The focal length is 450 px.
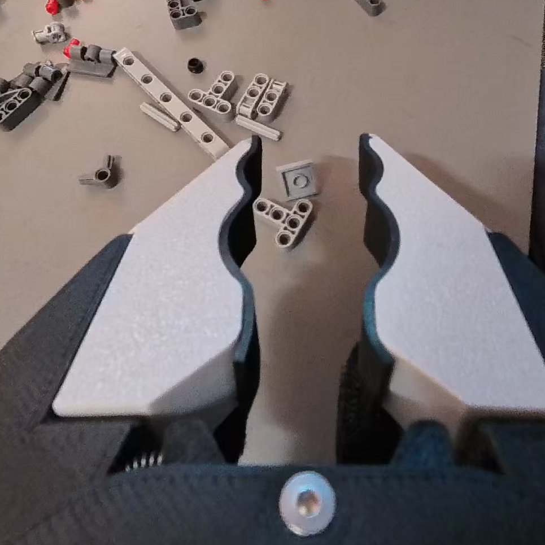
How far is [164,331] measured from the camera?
78 mm

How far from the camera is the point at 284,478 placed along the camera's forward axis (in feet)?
0.186

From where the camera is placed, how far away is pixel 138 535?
5.4 cm

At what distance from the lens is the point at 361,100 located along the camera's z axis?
8.17 inches

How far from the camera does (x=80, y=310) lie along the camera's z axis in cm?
8.2

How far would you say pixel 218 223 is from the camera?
3.82 inches

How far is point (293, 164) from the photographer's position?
0.624ft

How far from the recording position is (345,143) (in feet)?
0.667

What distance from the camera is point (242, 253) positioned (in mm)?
109

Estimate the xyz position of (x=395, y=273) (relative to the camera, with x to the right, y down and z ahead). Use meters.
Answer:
(0.023, -0.001, 0.083)

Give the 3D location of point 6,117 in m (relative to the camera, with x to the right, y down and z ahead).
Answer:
(-0.127, -0.078, 0.221)

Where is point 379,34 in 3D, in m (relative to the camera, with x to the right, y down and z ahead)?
(0.057, -0.126, 0.215)
